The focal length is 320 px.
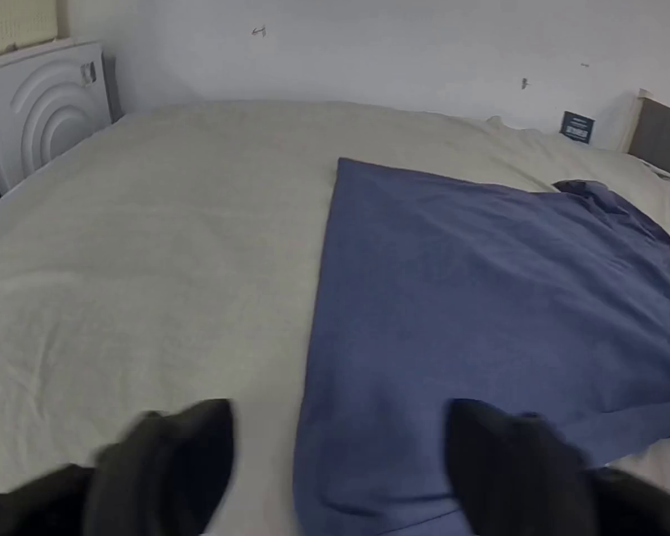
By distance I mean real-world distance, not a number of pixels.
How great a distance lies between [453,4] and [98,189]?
3.787ft

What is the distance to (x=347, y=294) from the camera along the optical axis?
0.288 metres

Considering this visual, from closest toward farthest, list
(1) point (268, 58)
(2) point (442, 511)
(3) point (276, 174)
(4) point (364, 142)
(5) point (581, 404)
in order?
1. (2) point (442, 511)
2. (5) point (581, 404)
3. (3) point (276, 174)
4. (4) point (364, 142)
5. (1) point (268, 58)

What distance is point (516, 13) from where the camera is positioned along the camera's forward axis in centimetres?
75.9

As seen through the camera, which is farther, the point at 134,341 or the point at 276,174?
the point at 276,174

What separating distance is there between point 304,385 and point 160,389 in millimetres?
110

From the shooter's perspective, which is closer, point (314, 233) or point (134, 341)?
point (134, 341)

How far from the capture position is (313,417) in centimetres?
20.1

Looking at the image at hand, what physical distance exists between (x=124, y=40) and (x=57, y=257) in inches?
45.21

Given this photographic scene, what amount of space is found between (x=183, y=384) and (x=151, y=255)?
172 millimetres

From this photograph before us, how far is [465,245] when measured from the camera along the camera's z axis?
34.8 centimetres

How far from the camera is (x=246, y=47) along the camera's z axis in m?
0.917

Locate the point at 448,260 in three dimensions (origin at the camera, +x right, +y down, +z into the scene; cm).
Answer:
(12.2, -0.8, 33.0)

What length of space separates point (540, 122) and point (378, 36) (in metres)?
0.715

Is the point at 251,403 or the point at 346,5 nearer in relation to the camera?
the point at 251,403

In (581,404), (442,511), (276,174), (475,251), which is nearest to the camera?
(442,511)

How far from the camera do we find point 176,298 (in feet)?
0.899

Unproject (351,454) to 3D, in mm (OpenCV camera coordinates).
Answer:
(11, 120, 183)

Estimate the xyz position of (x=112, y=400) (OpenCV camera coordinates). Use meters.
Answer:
(-0.170, 0.103, 0.192)

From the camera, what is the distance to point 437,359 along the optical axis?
0.790 ft

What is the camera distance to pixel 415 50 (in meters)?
0.899

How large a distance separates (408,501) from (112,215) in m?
0.472

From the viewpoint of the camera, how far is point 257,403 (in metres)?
0.209
